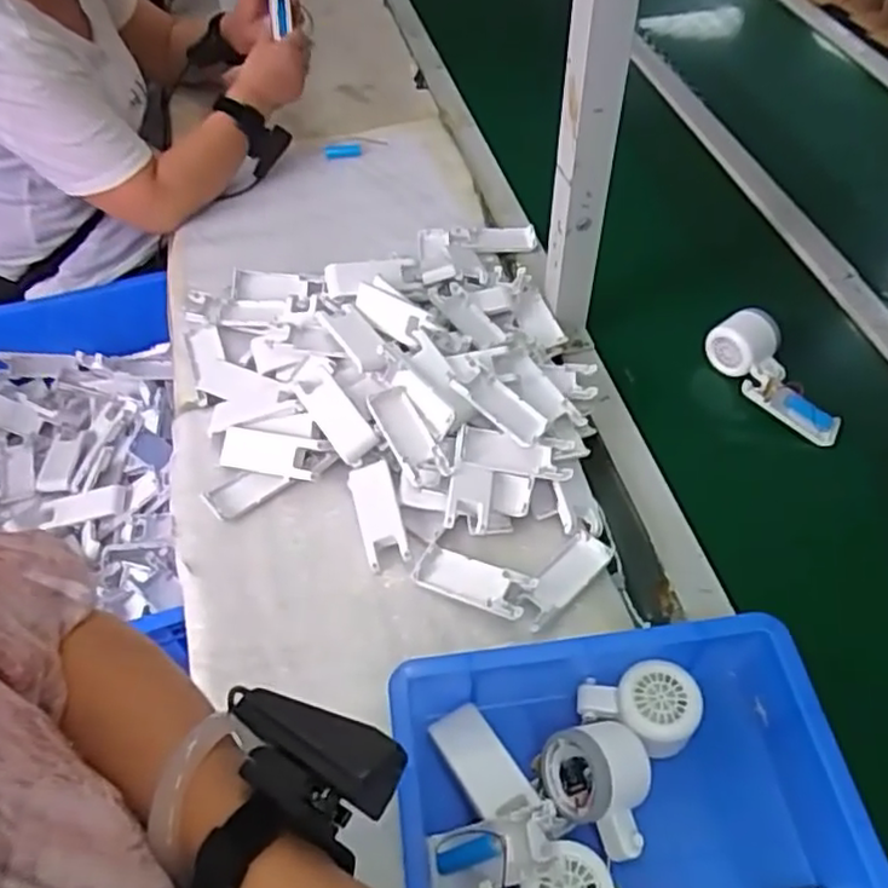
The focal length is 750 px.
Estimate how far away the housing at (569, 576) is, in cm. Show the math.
Edge pixels: (610, 547), (531, 629)
Real size ~ 9.8 cm
Size in pixels = sqrt((610 - 531)**2 + (629 - 547)**2) = 114 px
Distance = focal length * real size / size in pixels = 750 * 9.8 / 114 = 64.5 cm
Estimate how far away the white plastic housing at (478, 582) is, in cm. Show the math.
Edge pixels: (413, 571), (524, 609)
Real size ~ 10.0 cm
Size in pixels = sqrt((524 - 413)**2 + (609 - 571)**2) = 117 px
Distance = focal length * real size / size in pixels = 750 * 10.0 / 117 = 64.1 cm
